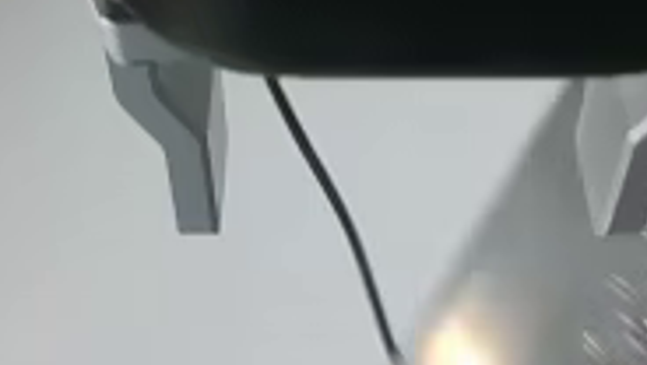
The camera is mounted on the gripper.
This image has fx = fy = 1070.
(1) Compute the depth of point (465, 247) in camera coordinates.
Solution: 13.7 in
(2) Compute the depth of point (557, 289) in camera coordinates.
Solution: 13.1 in
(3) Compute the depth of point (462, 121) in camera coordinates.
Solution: 14.5 in
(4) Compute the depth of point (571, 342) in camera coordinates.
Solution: 12.8 in
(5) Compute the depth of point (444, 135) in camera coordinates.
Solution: 14.5 in
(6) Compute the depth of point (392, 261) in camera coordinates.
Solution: 14.0 in
